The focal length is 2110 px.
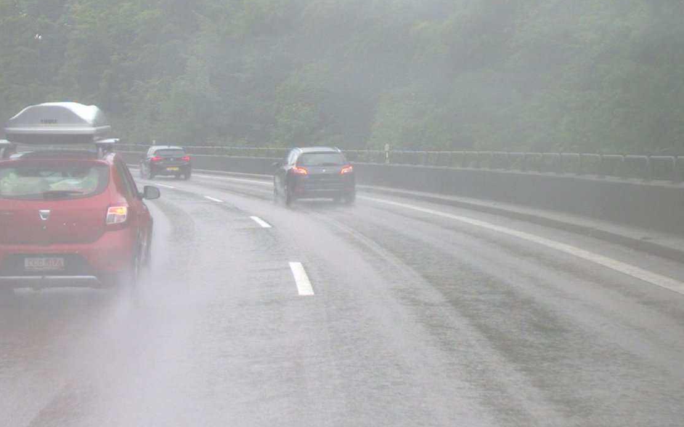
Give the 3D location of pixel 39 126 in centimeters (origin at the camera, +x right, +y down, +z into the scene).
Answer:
(-271, -78, 1891)

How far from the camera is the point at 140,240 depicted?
18.8 metres

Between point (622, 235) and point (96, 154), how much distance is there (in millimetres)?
14094

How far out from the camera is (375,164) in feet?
173

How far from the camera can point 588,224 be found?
1398 inches

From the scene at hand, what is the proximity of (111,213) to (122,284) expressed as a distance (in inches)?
25.5

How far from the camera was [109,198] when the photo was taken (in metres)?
18.9

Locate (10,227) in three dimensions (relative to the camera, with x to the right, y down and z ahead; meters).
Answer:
(-2.94, 0.13, 18.66)

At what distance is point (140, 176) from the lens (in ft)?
66.4

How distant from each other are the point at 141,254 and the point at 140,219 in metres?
0.31

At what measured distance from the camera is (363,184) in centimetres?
5233

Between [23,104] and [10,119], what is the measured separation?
0.18 meters

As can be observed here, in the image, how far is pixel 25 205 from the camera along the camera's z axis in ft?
61.6

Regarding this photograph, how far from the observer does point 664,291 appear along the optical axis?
22.0m

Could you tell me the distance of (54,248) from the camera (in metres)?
18.7

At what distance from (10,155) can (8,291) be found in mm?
1211

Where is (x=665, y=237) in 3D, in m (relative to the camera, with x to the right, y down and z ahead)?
(4.49, 0.33, 29.42)

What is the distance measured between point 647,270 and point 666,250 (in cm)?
340
